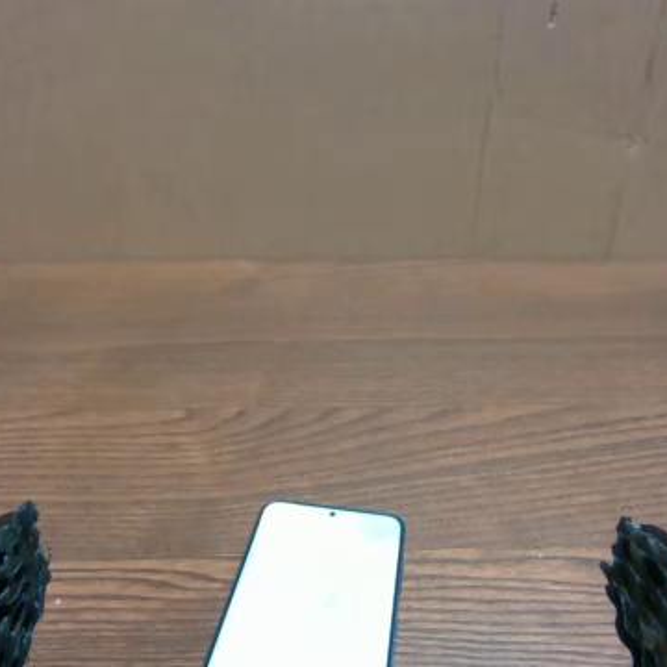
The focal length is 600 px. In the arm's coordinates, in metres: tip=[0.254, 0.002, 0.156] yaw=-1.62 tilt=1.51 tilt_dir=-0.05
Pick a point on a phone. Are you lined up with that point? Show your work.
Phone: at (310, 614)
Where the gripper would land if it went straight down: below the image
Gap right in the image ~ -0.006 m
Gap up in the image ~ 0.102 m
Image right, in the arm's axes = (cos(yaw), sin(yaw)) = (cos(-1.62), sin(-1.62)) = (-0.049, -0.999)
Image up, in the arm's axes = (-sin(yaw), cos(yaw)) = (0.999, -0.049)
Move = gap right * image right + gap up * image up = -0.006 * (-0.049, -0.999) + 0.102 * (0.999, -0.049) = (0.102, 0.001) m
Goal = tip + move = (0.254, 0.002) + (0.102, 0.001) = (0.356, 0.003) m
Length of the move = sqrt(0.102**2 + 0.001**2) = 0.102 m
Lined up (within 0.02 m)? 0.102 >= 0.02, so no
